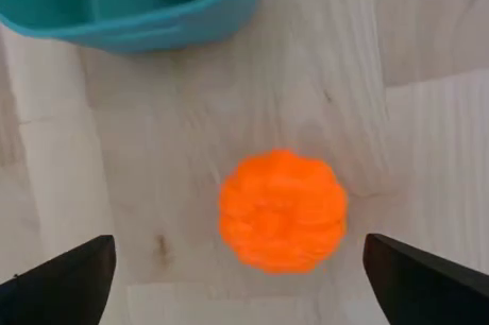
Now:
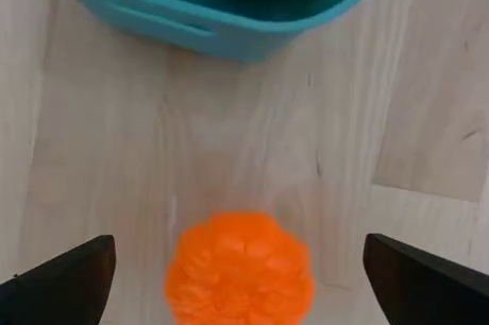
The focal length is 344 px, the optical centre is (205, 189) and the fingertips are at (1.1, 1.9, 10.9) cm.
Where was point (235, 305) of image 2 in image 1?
[274, 228]
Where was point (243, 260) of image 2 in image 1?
[269, 190]
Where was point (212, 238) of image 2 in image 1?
[239, 181]
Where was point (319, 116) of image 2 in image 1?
[311, 49]
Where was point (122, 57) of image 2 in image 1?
[141, 74]
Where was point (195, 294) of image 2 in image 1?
[240, 229]
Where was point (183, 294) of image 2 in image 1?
[232, 232]
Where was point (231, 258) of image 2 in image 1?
[258, 192]
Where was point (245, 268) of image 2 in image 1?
[272, 195]
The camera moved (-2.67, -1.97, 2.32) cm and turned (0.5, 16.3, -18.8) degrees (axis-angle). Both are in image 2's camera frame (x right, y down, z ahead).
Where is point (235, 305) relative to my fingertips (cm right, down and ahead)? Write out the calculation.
Same point in image 1: (274, 228)
Lens distortion: small
Corrected for the turn = (274, 228) rotated by (-0.5, -16.3, 18.8) degrees = (160, 235)
Shift in x = 160 − 235 = -75 px
Pixels from centre = 160 − 205 = -45 px
Depth = (focal length × move right − pixels from centre × move ahead) / shift = (344 × (-2.67) − (-45) × 2.32) / (-75) = (-918.48 − (-104.4)) / (-75) = -814.08 / (-75) = 10.9 cm
Right of the camera = (x − centre x) × depth / focal length = (235 − 205) × 10.9 / 344 = 1.0 cm
Down from the camera = (y − centre y) × depth / focal length = (305 − 189) × 10.9 / 344 = 3.7 cm
From the fingertips = (right, down, depth) − fingertips = (1.0, 3.7, 10.9) − (1.1, 1.9, 10.9) = (-0.1, 1.8, 0.0) cm
Between the fingers? maybe
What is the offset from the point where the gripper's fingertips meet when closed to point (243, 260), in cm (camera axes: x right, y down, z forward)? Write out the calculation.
Same point in image 1: (269, 190)
Lens distortion: small
Corrected for the turn = (269, 190) rotated by (-0.5, -16.3, 18.8) degrees = (168, 197)
Shift in x = 168 − 243 = -75 px
Pixels from centre = 168 − 205 = -37 px
Depth = (focal length × move right − pixels from centre × move ahead) / shift = (344 × (-2.67) − (-37) × 2.32) / (-75) = (-918.48 − (-85.84)) / (-75) = -832.64 / (-75) = 11.1 cm
Right of the camera = (x − centre x) × depth / focal length = (243 − 205) × 11.1 / 344 = 1.2 cm
Down from the camera = (y − centre y) × depth / focal length = (260 − 189) × 11.1 / 344 = 2.3 cm
From the fingertips = (right, down, depth) − fingertips = (1.2, 2.3, 11.1) − (1.1, 1.9, 10.9) = (0.1, 0.4, 0.2) cm
Between the fingers? yes
